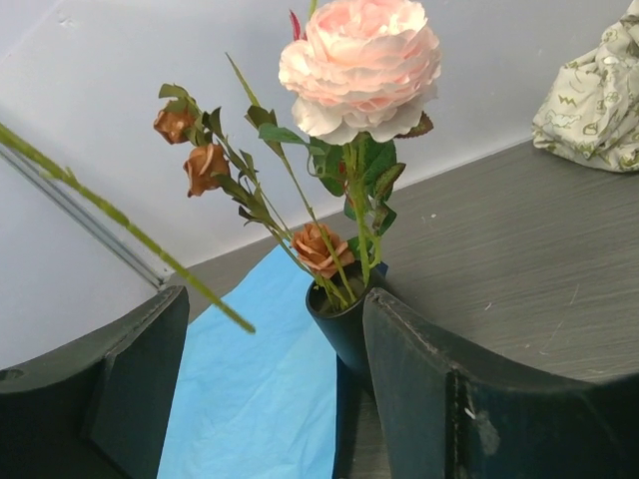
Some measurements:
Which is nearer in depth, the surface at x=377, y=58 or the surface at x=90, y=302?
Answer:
surface at x=377, y=58
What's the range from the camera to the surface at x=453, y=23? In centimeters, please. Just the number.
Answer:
64.5
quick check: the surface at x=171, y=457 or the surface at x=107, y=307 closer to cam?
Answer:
surface at x=171, y=457
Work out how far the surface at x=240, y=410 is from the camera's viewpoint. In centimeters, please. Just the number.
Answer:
64.4
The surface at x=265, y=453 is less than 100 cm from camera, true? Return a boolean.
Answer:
True
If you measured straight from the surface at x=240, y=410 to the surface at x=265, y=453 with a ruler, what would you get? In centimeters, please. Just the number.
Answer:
9.5
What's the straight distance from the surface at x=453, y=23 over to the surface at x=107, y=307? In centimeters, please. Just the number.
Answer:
94.5
